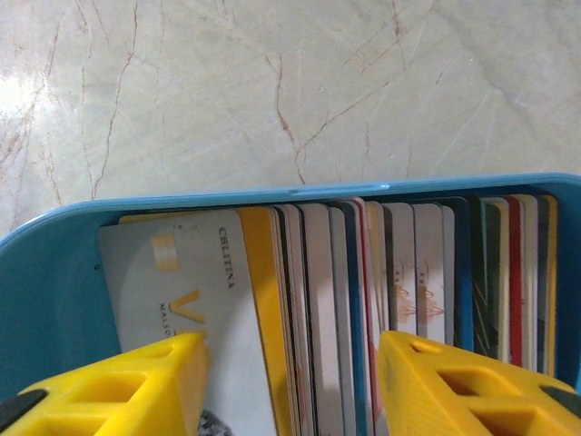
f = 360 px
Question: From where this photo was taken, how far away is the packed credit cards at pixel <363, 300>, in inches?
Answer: Looks like 4.2 in.

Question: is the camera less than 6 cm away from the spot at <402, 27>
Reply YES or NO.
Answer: NO.

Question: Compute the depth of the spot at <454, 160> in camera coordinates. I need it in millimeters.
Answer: The spot at <454, 160> sits about 138 mm away.

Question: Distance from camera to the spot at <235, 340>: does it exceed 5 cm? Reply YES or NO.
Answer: YES.

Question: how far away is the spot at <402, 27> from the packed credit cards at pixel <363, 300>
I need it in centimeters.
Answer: It comes to 9.9 cm.

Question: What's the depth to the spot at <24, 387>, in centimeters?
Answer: Its depth is about 10.3 cm.

